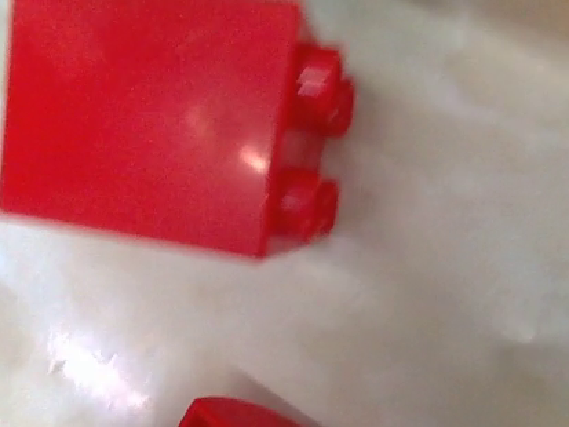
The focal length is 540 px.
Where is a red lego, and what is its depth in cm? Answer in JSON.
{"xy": [171, 115], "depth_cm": 6.6}
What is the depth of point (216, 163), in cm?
6.6
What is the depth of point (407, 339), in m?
0.095
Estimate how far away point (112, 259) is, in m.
0.105
